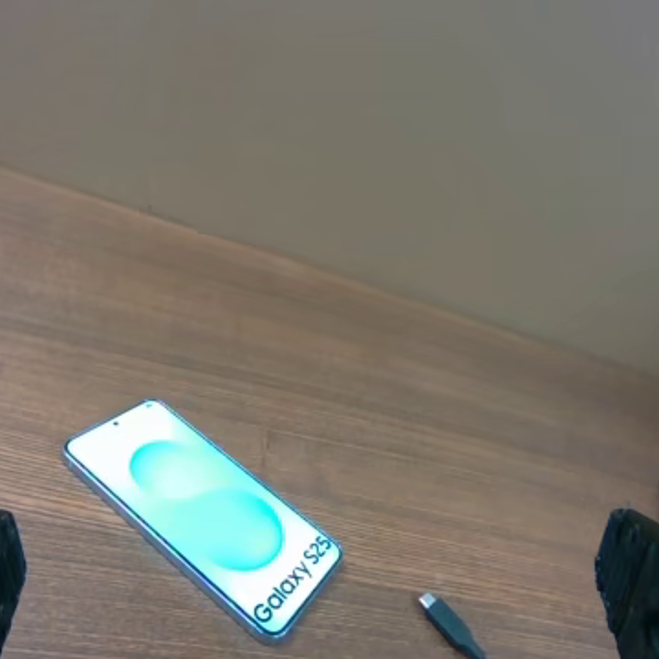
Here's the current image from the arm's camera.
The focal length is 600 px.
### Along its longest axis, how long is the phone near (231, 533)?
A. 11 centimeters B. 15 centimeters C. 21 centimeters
B.

